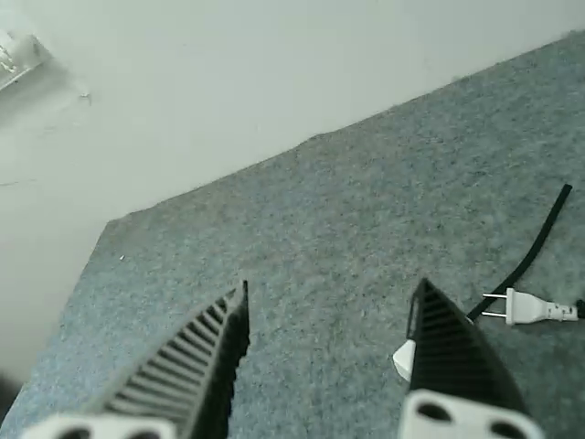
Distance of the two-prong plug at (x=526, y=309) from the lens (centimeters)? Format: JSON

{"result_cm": 27.1}

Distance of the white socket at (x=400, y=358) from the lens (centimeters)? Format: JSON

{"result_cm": 28.4}

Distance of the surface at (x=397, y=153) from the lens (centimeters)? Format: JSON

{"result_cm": 45.6}

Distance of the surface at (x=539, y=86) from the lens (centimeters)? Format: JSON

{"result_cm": 42.7}

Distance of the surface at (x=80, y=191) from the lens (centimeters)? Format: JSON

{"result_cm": 69.2}

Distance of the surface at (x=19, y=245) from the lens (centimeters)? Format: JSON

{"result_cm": 80.4}

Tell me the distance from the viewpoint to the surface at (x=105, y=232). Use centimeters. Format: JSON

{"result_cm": 65.1}

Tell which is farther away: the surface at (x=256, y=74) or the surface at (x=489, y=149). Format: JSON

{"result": "surface at (x=256, y=74)"}

